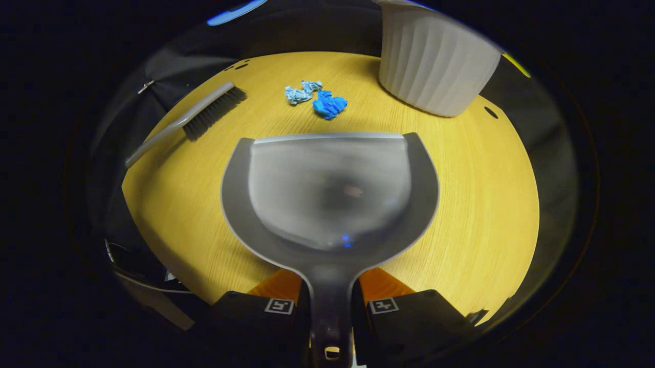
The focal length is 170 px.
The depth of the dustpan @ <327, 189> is 16.5 cm.
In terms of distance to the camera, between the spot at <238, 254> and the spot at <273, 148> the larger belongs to the spot at <273, 148>.
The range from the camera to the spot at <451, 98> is 15.9 cm.
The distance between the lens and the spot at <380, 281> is 9.0 cm.
